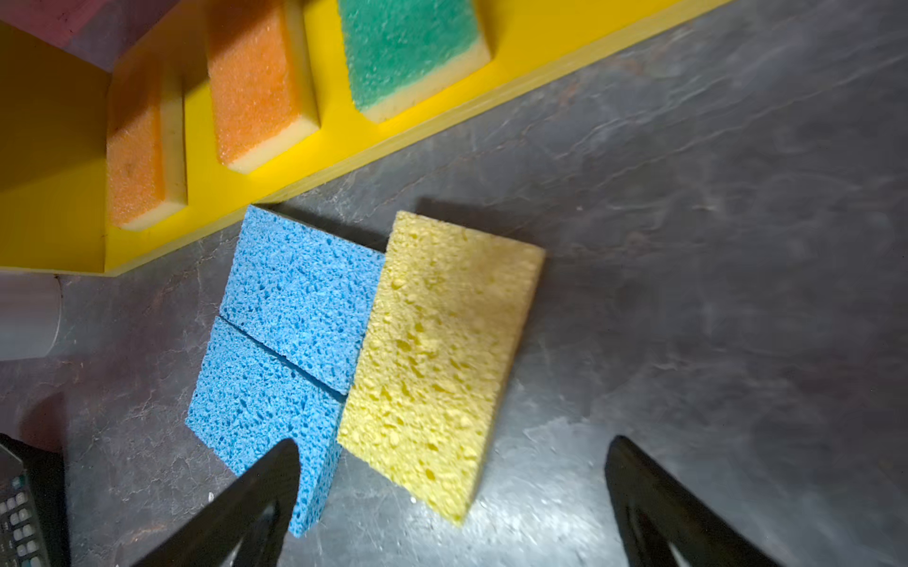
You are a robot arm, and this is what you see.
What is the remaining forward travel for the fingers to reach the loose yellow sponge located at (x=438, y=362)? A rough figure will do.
6 centimetres.
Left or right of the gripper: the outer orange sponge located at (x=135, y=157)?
Left.
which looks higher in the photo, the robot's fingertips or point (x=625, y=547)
The robot's fingertips.
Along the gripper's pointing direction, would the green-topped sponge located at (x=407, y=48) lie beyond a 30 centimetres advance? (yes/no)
No.
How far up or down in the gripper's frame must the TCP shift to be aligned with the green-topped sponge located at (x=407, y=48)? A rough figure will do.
Up 11 centimetres.
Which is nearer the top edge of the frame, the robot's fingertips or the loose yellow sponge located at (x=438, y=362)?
The loose yellow sponge located at (x=438, y=362).
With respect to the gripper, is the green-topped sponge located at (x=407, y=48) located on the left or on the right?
Left.
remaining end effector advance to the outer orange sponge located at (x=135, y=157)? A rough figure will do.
20 centimetres.
